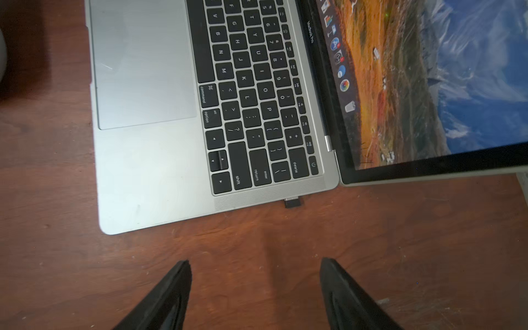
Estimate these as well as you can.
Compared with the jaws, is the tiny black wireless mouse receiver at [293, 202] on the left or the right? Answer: To center on the tiny black wireless mouse receiver at [293, 202], the arm must translate right.
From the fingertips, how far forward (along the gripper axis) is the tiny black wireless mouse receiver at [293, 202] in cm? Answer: Measured along the approach axis, the fingertips are short of the tiny black wireless mouse receiver at [293, 202] by 8.1cm.
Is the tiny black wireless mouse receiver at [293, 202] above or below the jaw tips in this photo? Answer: In the photo, the tiny black wireless mouse receiver at [293, 202] is above the jaw tips.
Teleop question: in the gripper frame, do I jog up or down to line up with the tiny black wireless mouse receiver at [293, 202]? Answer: For pointing at the tiny black wireless mouse receiver at [293, 202], the required vertical shift in the end effector's frame is down.
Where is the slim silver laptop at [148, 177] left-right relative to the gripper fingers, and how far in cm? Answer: Relative to the jaws, the side-to-side position of the slim silver laptop at [148, 177] is 9.5cm left.
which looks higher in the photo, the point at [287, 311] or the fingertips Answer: The fingertips are higher in the photo.
